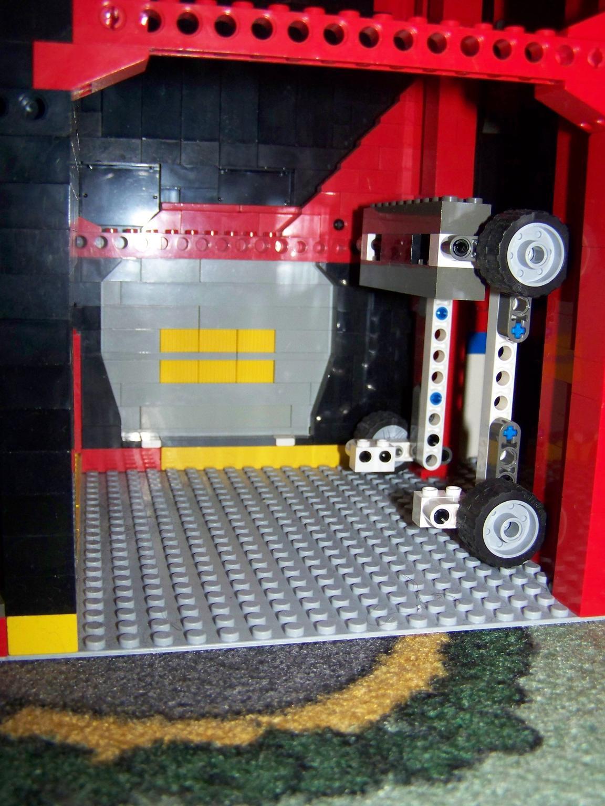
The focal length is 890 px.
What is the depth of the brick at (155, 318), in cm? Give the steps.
Opposite edges: (101, 316), (198, 318)
Actual size ≈ 4.0 cm
Apparent size = √((198 - 101)² + (318 - 316)²) = 97 px
Depth = focal length · actual size / apparent size = 890 · 4.0 / 97 = 36.7 cm
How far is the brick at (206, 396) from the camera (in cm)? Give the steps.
Opposite edges: (119, 396), (316, 393)
Actual size ≈ 8.4 cm
Apparent size = √((316 - 119)² + (396 - 393)²) = 197 px
Depth = focal length · actual size / apparent size = 890 · 8.4 / 197 = 37.9 cm
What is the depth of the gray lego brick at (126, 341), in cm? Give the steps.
Opposite edges: (100, 341), (159, 341)
Actual size ≈ 2.4 cm
Apparent size = 159 - 100 = 59 px
Depth = focal length · actual size / apparent size = 890 · 2.4 / 59 = 36.2 cm
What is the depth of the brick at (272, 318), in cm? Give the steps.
Opposite edges: (199, 315), (332, 319)
Actual size ≈ 5.6 cm
Apparent size = √((332 - 199)² + (319 - 315)²) = 133 px
Depth = focal length · actual size / apparent size = 890 · 5.6 / 133 = 37.5 cm
